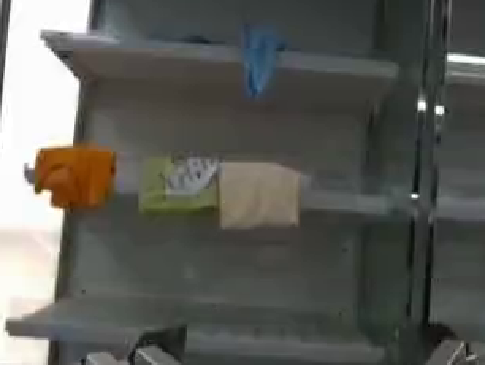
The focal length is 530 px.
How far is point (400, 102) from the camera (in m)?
1.31
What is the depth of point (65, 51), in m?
1.34
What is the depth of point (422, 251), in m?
1.16
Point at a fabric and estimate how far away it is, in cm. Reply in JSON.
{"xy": [178, 189], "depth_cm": 124.0}
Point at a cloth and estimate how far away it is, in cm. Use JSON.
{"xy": [260, 188], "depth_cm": 125.2}
